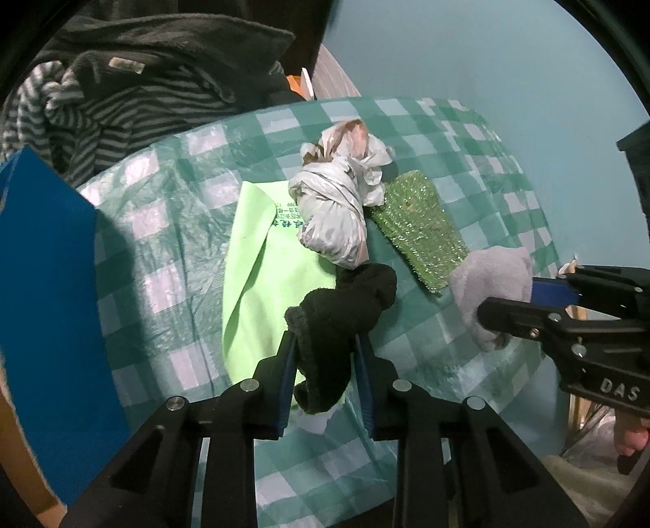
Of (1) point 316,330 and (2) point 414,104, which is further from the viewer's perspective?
(2) point 414,104

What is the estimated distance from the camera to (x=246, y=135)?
0.638ft

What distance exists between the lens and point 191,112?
298 mm

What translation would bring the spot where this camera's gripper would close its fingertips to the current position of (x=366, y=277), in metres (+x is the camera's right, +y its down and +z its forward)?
(0.025, -0.033, 0.015)

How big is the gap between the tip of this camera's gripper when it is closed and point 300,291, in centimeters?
5.1

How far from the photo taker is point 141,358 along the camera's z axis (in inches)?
5.57

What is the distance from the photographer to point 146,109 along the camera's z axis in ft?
0.851

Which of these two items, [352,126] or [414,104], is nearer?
[352,126]

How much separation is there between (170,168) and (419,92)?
528 millimetres

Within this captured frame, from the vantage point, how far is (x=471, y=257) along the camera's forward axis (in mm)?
131

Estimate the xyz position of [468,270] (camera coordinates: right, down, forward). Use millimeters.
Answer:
(85, -2, 130)

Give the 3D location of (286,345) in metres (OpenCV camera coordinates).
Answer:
(-0.016, 0.031, 0.102)

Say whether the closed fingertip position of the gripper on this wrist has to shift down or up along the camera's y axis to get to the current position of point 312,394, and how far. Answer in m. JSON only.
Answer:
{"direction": "down", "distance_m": 0.023}

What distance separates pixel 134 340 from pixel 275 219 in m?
0.145

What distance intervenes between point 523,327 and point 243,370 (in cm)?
17.1

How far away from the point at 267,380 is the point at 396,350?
0.129 m

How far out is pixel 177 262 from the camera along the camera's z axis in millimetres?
162

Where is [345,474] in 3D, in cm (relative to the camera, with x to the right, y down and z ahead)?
(1.7, 16.3, 15.2)

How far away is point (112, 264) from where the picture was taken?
14.8cm

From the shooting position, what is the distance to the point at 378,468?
0.158 m

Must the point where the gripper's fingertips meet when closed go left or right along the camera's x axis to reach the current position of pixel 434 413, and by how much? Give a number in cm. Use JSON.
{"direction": "right", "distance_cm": 3.4}

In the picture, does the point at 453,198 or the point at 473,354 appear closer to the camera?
the point at 473,354

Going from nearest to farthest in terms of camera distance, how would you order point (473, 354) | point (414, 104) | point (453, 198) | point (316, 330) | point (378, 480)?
point (316, 330) → point (378, 480) → point (473, 354) → point (453, 198) → point (414, 104)

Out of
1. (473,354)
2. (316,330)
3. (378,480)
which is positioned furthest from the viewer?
(473,354)

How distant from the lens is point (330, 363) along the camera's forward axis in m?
0.110

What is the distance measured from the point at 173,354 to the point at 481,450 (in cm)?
18.3

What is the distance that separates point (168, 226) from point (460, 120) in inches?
15.04
